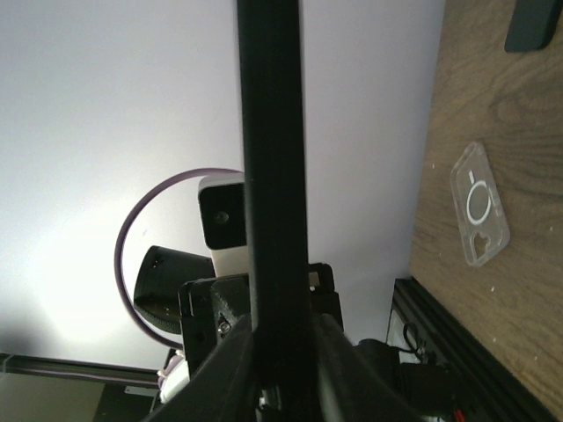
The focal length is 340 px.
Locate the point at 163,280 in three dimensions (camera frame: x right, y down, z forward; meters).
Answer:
(-0.094, 0.057, 0.277)

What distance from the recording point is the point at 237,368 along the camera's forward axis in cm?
6.4

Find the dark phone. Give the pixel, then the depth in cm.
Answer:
(531,24), 34.9 cm

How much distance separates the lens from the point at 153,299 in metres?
0.274

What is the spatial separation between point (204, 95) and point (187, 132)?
0.081 meters

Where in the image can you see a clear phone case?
(479, 205)

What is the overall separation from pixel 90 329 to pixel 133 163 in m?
0.404

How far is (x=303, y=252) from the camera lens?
0.077m

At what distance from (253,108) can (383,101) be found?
0.681 meters

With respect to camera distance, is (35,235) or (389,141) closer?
(389,141)

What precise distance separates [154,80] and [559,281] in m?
0.699

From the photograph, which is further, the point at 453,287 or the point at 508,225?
the point at 453,287

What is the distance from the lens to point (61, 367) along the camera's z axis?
80.0cm

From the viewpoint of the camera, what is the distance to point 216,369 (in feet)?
0.205

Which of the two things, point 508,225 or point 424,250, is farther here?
point 424,250

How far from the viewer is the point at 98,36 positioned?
0.658 metres

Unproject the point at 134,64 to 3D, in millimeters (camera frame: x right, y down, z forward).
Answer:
(-287, -288, 670)

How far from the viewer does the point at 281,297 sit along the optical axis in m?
0.077

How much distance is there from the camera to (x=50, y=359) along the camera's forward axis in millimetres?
804
